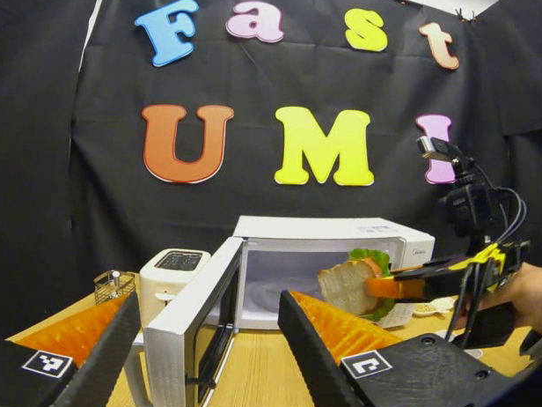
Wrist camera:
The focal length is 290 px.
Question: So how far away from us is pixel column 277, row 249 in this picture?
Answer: About 51 centimetres.

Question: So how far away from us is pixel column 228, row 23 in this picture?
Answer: About 87 centimetres.

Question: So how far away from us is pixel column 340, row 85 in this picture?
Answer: About 93 centimetres.

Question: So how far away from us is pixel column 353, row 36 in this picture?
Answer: About 91 centimetres.

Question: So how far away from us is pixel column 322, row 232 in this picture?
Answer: About 57 centimetres.

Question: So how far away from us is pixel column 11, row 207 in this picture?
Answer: About 57 centimetres.

